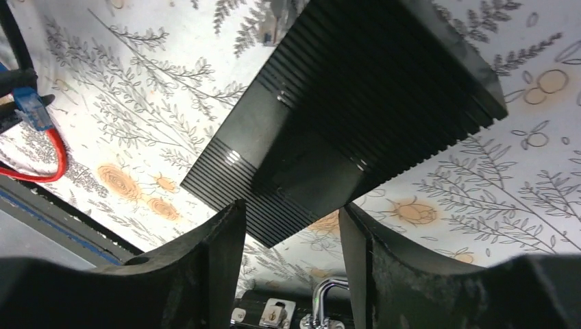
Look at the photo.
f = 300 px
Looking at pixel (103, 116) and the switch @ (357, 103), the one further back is pixel (103, 116).
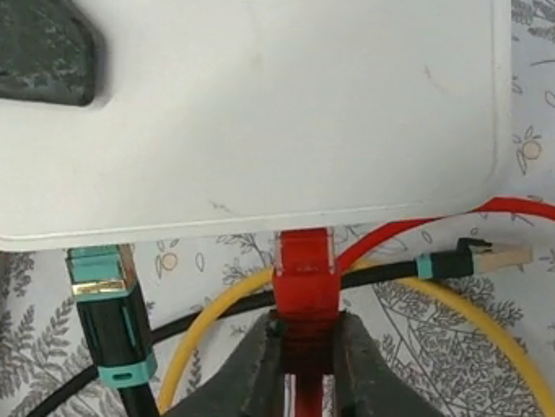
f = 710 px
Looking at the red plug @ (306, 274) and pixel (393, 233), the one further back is pixel (393, 233).
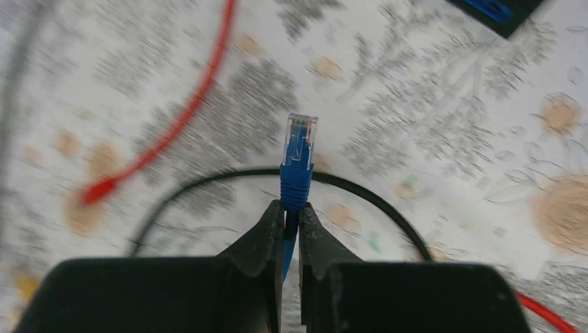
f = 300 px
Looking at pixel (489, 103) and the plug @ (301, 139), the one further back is pixel (489, 103).
